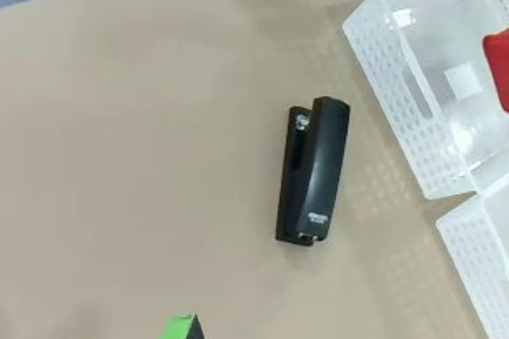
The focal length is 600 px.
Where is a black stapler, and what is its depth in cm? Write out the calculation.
Position in the image: (316, 137)
Opposite edges: (304, 245), (321, 96)
Apparent size = sqrt((321 - 304)^2 + (245 - 96)^2) = 150 px
Actual size ≈ 11.8 cm
Depth = focal length * actual size / apparent size = 600 * 11.8 / 150 = 47.2 cm
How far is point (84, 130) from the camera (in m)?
0.421
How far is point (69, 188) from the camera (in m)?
0.402
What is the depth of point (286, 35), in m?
0.545
